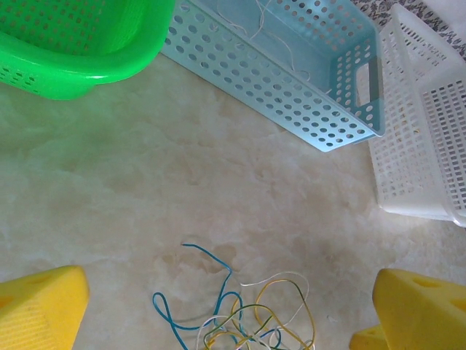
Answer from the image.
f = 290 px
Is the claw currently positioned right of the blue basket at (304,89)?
No.
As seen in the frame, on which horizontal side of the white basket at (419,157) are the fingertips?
Left.
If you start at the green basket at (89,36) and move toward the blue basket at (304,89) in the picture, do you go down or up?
Down.
